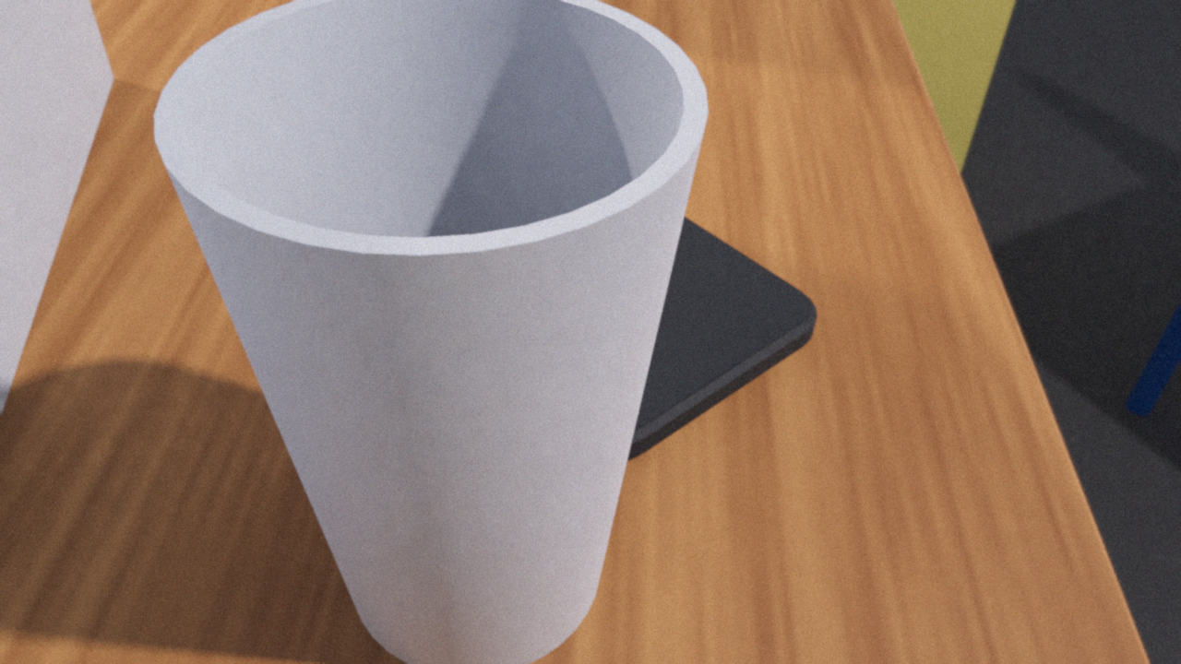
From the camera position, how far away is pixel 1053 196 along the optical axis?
5.107 ft

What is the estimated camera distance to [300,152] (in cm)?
15.5

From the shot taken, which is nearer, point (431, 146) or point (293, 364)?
point (293, 364)

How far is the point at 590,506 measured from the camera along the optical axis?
0.157 meters

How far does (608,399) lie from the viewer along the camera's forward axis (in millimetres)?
138

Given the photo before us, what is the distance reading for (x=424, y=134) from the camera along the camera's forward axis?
16.7cm

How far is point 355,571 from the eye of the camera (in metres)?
0.164

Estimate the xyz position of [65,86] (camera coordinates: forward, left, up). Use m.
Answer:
(0.289, 0.148, 0.070)

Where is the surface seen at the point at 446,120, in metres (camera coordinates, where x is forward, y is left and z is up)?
(0.166, 0.023, 0.034)

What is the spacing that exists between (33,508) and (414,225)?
0.337 feet

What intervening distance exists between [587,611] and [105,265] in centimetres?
16.1

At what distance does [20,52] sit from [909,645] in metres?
0.250

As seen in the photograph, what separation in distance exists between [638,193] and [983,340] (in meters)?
0.166

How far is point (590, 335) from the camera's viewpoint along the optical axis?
12.4 cm

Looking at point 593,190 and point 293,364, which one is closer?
point 293,364

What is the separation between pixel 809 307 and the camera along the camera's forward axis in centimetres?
24.6

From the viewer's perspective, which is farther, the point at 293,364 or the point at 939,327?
the point at 939,327
